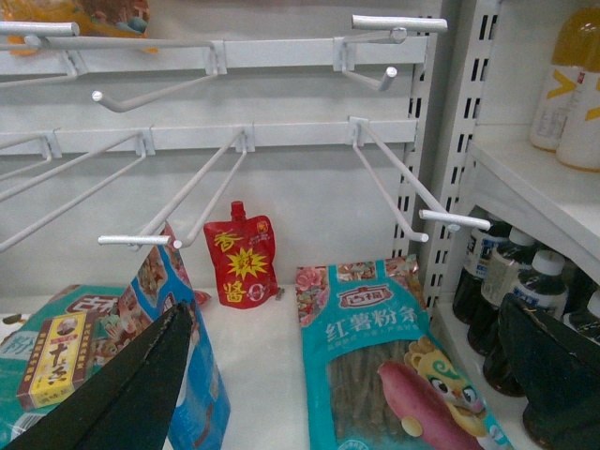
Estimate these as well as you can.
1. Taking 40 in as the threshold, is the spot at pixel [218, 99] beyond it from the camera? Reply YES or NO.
NO
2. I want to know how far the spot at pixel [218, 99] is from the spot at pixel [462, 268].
roughly 17.5 in
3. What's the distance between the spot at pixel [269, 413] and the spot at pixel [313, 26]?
roughly 17.9 in
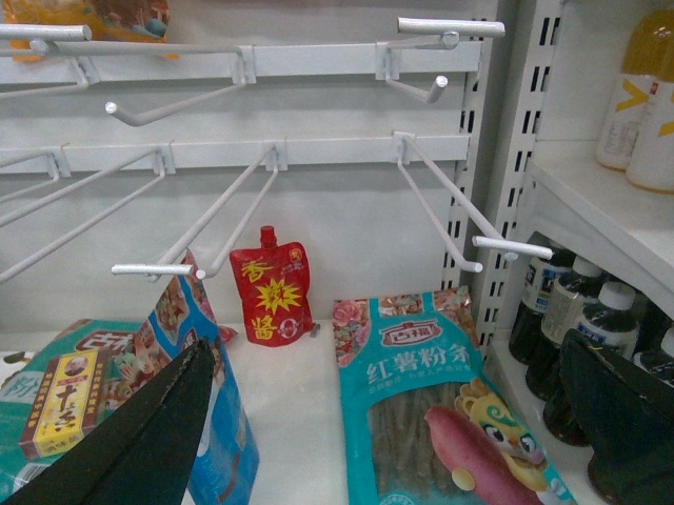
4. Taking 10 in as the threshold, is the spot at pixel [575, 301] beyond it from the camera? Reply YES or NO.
YES
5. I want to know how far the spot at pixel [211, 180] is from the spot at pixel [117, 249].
roughly 6.8 in
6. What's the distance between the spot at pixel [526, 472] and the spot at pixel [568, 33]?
roughly 18.0 in
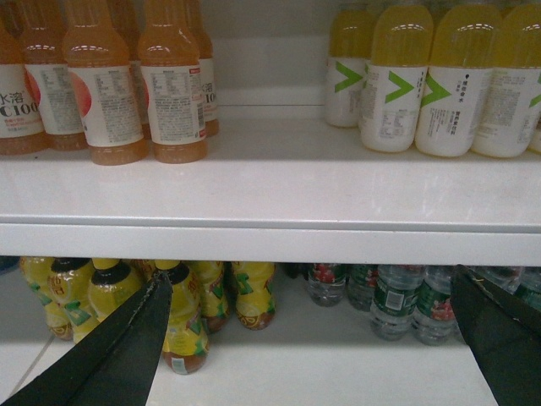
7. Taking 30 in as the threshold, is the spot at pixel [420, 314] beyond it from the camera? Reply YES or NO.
NO
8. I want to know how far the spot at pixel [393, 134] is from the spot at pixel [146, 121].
roughly 11.5 in
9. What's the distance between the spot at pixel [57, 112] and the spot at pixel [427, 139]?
roughly 17.5 in
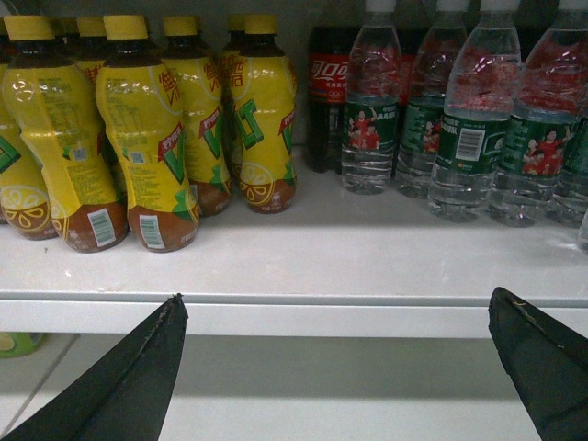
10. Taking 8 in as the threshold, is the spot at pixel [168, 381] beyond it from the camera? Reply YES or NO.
NO
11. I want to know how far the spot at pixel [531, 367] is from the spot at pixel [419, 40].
roughly 16.7 in
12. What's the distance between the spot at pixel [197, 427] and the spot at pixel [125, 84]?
roughly 16.1 in
